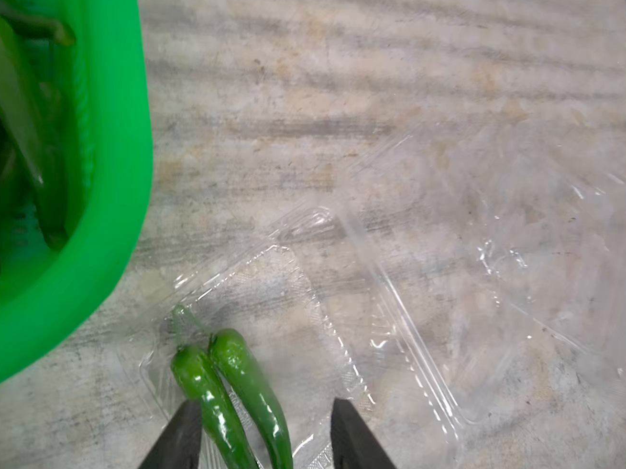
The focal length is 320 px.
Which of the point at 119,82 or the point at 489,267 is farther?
the point at 489,267

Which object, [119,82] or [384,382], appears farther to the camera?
[384,382]

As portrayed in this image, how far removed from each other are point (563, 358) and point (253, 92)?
369 mm

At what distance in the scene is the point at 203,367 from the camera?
0.156m

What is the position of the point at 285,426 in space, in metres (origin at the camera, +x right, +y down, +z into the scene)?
(-0.016, 0.099, 0.176)

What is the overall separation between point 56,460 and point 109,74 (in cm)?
17.7

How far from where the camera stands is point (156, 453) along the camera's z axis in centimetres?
6.8

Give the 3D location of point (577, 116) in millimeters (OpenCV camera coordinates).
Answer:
(297, -127, 417)

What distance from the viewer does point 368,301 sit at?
0.815 feet

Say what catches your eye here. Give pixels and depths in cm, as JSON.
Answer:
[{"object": "opened clamshell tray", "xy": [290, 295], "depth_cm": 21.9}]

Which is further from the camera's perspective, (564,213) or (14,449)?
(564,213)

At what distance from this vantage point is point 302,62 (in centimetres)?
24.7

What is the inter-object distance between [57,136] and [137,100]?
0.072 m

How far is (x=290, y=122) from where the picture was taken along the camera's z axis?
23.6 centimetres

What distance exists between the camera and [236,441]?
6.32 inches

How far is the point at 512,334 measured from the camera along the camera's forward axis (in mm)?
318

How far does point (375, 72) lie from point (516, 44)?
0.657 ft

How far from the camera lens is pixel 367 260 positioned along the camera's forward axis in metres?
0.253
